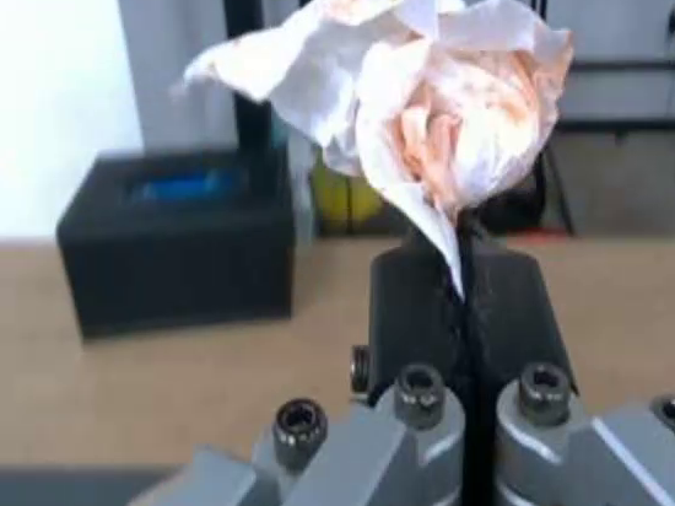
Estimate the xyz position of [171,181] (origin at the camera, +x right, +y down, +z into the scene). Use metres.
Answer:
(-0.163, -0.054, 0.607)

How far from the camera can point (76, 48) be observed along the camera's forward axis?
2.120 feet

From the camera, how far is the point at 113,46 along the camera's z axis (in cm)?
64.1

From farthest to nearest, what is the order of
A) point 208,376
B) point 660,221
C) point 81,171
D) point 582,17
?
1. point 582,17
2. point 660,221
3. point 81,171
4. point 208,376

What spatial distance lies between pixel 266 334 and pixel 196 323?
0.068 meters

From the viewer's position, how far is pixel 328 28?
127 millimetres

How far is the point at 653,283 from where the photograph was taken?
59.3cm

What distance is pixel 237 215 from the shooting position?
1.803 ft

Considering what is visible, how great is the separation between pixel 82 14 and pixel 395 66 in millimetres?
597

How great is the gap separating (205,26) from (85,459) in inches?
18.39

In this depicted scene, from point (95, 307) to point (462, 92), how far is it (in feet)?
1.706

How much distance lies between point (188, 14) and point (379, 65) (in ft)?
2.264

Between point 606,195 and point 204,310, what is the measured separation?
2.295 meters

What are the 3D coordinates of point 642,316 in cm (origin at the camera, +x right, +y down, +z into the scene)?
(29.6, 4.6, 55.6)

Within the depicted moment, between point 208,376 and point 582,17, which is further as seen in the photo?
point 582,17

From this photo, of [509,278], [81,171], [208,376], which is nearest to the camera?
[509,278]

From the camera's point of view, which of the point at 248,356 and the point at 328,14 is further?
the point at 248,356

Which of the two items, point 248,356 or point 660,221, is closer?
point 248,356

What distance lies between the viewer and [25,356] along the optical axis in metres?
0.588

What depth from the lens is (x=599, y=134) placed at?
2882 mm

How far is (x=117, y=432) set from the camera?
0.507m

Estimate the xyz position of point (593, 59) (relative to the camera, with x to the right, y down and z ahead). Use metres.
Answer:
(1.239, -0.705, 2.771)

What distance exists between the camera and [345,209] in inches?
36.53
